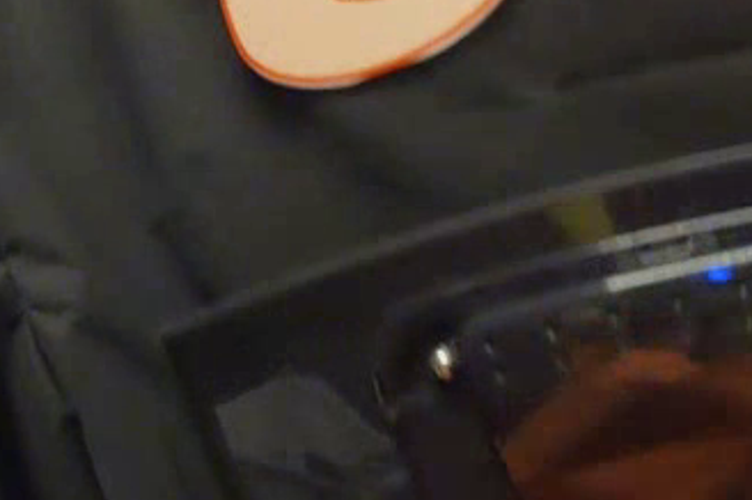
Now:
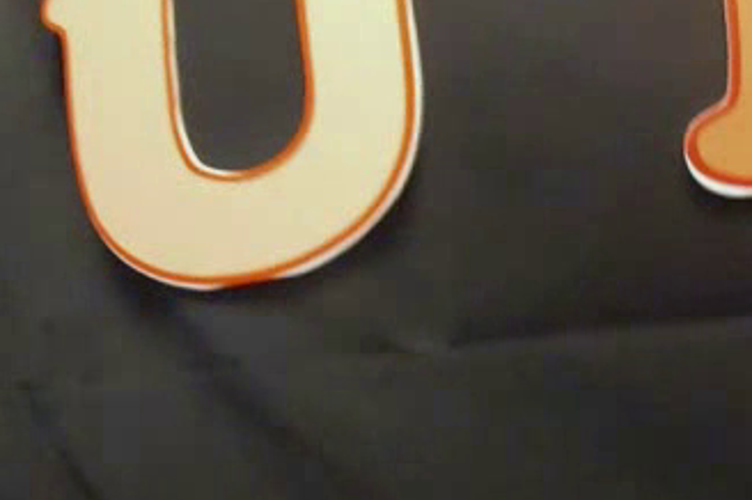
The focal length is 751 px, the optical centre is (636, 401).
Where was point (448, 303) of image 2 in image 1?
[556, 59]
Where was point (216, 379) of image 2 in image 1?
[353, 156]
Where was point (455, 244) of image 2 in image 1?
[557, 17]
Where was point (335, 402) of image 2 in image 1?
[466, 150]
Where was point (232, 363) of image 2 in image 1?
[368, 140]
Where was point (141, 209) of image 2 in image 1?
[289, 36]
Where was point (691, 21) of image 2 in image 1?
out of view
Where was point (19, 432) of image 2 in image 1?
[159, 249]
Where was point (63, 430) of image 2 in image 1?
[205, 235]
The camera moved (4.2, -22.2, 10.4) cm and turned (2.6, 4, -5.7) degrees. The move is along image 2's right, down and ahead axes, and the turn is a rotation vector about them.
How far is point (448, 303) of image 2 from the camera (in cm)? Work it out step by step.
Same point in image 1: (556, 59)
Lens distortion: too large to triangulate
Depth by eye ≈ 43.4 cm
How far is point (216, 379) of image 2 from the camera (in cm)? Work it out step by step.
Same point in image 1: (353, 156)
Lens distortion: too large to triangulate
Depth by eye ≈ 46.5 cm
